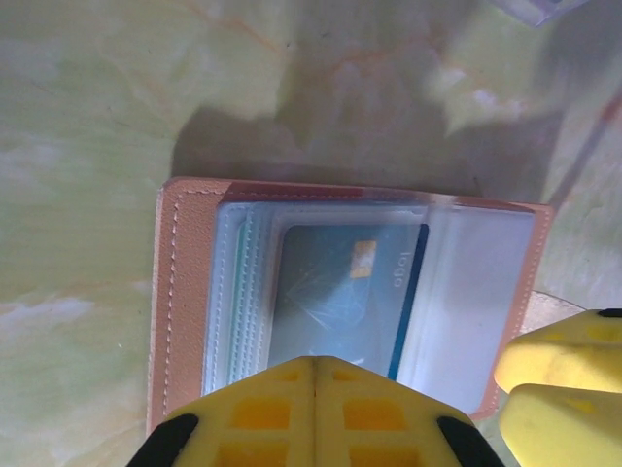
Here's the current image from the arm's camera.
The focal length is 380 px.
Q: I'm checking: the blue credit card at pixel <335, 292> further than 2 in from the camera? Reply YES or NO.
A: YES
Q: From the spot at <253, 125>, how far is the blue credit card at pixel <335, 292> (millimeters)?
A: ~49 mm
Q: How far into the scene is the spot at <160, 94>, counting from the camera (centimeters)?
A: Its depth is about 8.0 cm.
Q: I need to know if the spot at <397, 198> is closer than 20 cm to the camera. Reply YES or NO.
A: YES
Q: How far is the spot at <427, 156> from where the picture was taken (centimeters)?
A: I'd say 13.3 cm.
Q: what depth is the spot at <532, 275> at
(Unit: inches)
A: Roughly 6.6 in.
